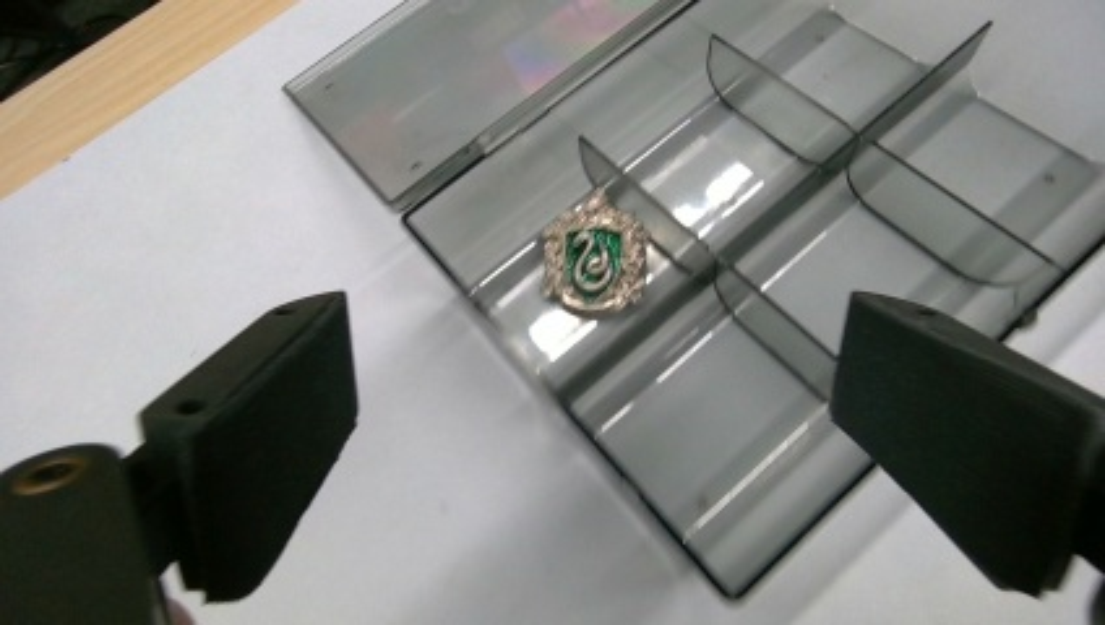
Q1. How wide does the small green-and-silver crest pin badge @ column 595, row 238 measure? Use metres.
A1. 0.033 m

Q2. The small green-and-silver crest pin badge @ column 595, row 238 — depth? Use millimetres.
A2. 186 mm

